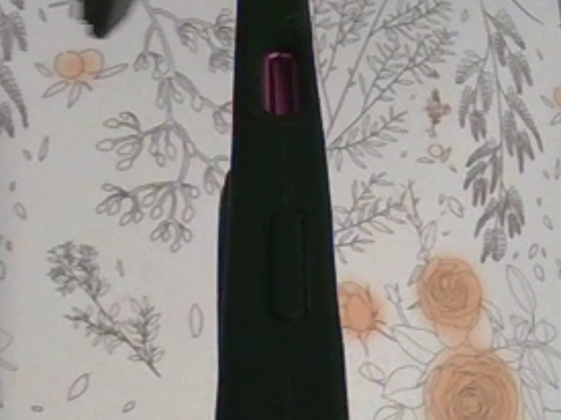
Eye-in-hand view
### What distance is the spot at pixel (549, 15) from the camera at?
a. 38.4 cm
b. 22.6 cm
a. 38.4 cm

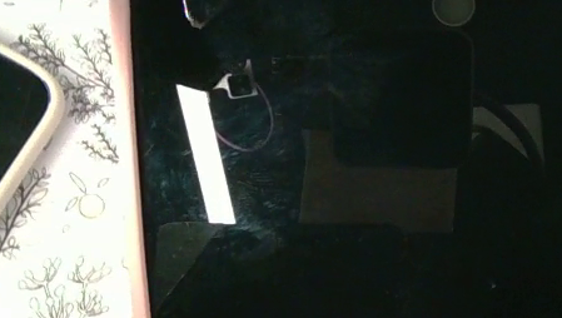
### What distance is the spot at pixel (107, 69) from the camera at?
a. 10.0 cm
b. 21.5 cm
b. 21.5 cm

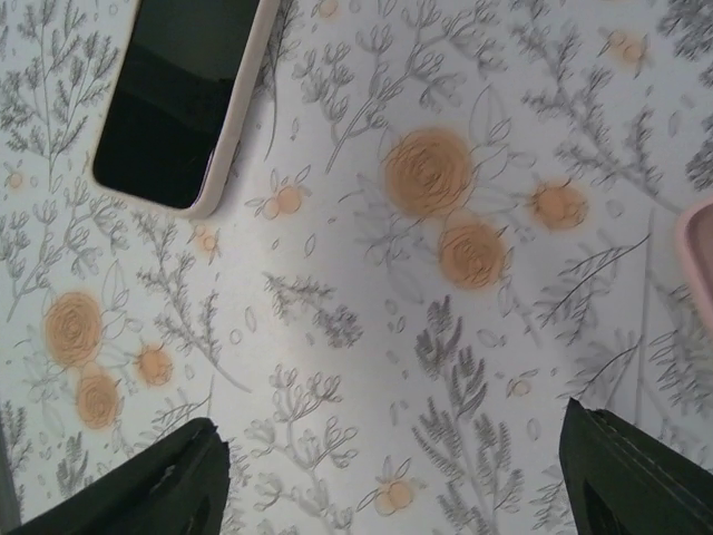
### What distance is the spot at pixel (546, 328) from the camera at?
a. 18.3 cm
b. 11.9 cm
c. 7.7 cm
a. 18.3 cm

